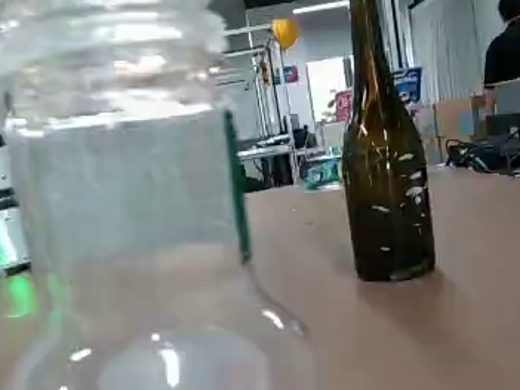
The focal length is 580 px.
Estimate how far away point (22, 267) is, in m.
1.046
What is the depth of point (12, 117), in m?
0.111
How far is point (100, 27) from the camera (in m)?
0.103
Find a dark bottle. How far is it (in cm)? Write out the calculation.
Location: (382, 156)
Edge pixels: (345, 134), (414, 127)
Size in the image = sqrt((414 - 345)^2 + (134 - 127)^2) = 69 px
Physical size: about 7.0 cm
Depth = focal length * physical size / size in the image = 580 * 7.0 / 69 = 58.8 cm
